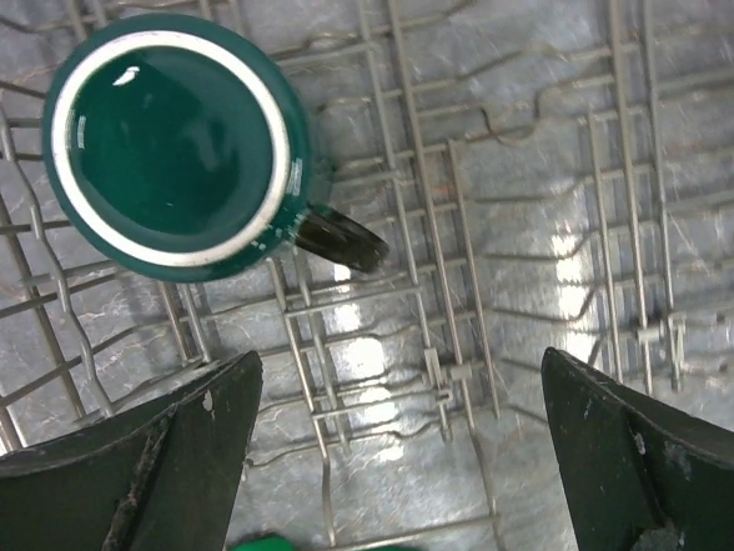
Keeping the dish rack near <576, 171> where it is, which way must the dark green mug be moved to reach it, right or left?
right

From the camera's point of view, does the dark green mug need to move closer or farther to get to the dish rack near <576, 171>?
farther

